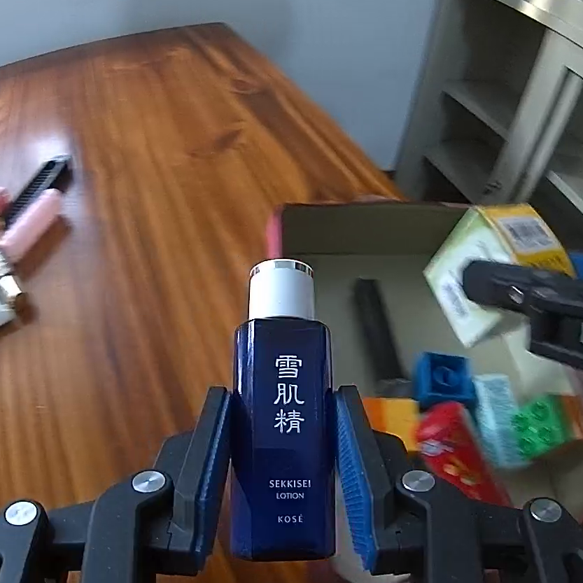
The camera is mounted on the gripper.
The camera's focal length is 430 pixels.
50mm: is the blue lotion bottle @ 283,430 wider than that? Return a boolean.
False
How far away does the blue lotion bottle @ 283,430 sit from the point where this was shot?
109mm
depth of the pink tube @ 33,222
313mm
